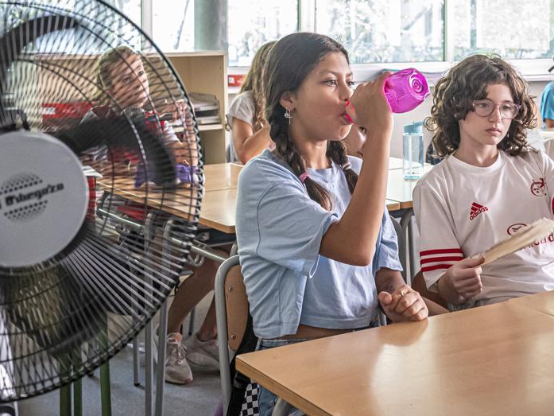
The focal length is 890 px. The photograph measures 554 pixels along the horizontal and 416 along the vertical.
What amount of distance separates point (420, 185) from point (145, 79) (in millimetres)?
1245

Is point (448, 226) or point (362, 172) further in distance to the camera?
point (448, 226)

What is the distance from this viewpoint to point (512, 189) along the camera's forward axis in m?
2.11

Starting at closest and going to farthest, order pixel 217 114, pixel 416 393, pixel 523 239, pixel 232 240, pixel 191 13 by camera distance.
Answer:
pixel 416 393, pixel 523 239, pixel 232 240, pixel 217 114, pixel 191 13

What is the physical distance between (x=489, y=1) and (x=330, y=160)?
17.7 feet

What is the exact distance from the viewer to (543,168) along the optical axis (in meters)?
2.15

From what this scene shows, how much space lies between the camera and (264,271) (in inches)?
63.9

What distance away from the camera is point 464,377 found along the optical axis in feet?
4.04

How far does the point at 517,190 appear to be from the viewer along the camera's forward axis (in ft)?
6.92

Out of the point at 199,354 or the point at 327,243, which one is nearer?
the point at 327,243

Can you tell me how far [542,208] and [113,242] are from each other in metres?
1.41

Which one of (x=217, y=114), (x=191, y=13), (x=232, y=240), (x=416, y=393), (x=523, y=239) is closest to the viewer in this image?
(x=416, y=393)

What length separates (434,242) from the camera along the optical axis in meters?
2.01

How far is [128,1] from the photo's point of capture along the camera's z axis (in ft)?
17.8

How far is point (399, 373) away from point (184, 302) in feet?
6.42

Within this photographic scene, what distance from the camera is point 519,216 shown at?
208 centimetres

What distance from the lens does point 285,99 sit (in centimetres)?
177

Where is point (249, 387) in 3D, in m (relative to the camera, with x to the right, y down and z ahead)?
(-0.05, 0.32, 1.55)

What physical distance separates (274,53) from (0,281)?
1.04 meters

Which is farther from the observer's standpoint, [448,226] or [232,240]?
[232,240]

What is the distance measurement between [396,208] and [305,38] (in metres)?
0.97

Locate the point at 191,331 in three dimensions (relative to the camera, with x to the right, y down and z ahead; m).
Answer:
(-0.34, 0.48, 3.48)

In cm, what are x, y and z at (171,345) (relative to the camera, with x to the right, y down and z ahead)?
(-37, 48, 308)
